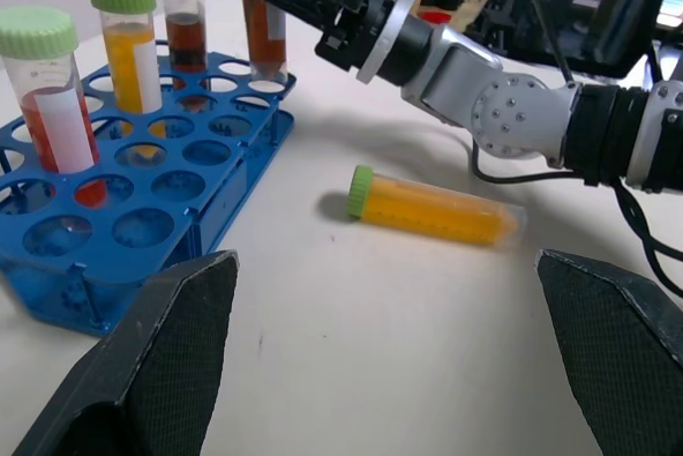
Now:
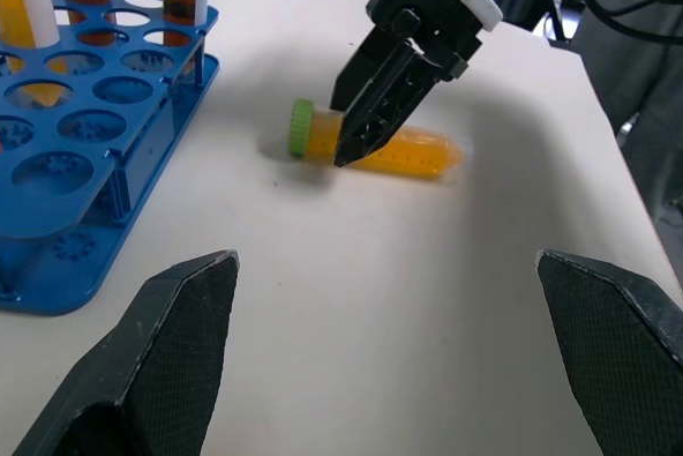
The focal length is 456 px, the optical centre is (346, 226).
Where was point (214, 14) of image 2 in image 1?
[292, 80]
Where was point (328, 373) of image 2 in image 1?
[355, 430]
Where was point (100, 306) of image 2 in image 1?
hidden
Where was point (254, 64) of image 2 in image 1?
[327, 121]
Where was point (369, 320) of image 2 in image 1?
[402, 382]
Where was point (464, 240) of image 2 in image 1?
[507, 310]
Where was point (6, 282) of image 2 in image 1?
[98, 313]
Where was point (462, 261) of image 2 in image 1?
[501, 332]
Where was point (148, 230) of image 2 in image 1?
hidden
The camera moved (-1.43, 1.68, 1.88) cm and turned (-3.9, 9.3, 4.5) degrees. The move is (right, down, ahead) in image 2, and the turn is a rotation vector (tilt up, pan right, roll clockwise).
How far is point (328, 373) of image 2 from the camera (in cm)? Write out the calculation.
In image 1: (355, 430)
Lens distortion: small
Without the rotation = (355, 430) rotated by (3.9, -9.3, -4.5) degrees = (296, 397)
Parallax in x = 296 − 328 = -32 px
Pixels from centre = 296 − 346 = -50 px
Depth = (focal length × move right − pixels from centre × move ahead) ÷ parallax = (456 × (-1.43) − (-50) × 1.88) ÷ (-32) = (-652.08 − (-94)) ÷ (-32) = -558.08 ÷ (-32) = 17.4 cm
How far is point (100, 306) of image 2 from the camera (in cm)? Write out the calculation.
In image 1: hidden, so can't triangulate
Estimated depth ≈ 18.5 cm
